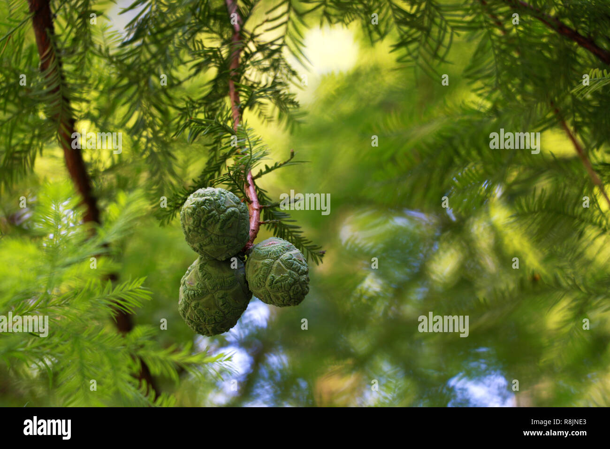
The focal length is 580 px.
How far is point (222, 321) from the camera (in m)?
0.201
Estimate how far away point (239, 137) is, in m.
0.215
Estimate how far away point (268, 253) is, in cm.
19.9
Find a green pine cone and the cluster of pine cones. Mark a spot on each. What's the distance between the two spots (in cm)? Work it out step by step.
Green pine cone: pixel (213, 296), depth ≈ 20.0 cm
Cluster of pine cones: pixel (227, 266), depth ≈ 20.6 cm
Gap in the image plane ≈ 1.0 cm
Depth gap = 20.6 - 20.0 = 0.6 cm
Total distance = sqrt(gap in the image plane^2 + depth gap^2) = sqrt(1.0^2 + 0.6^2) = 1.2 cm
